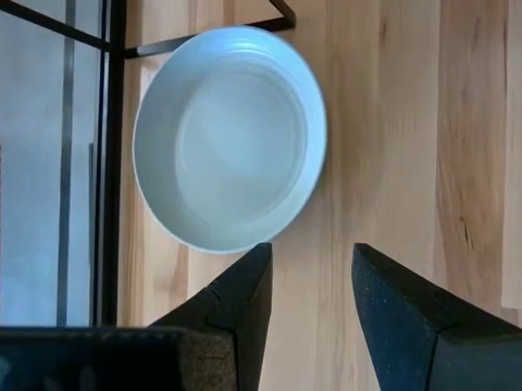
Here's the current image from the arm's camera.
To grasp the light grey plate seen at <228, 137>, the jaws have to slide left.
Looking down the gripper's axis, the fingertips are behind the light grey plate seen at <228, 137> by 231 mm.
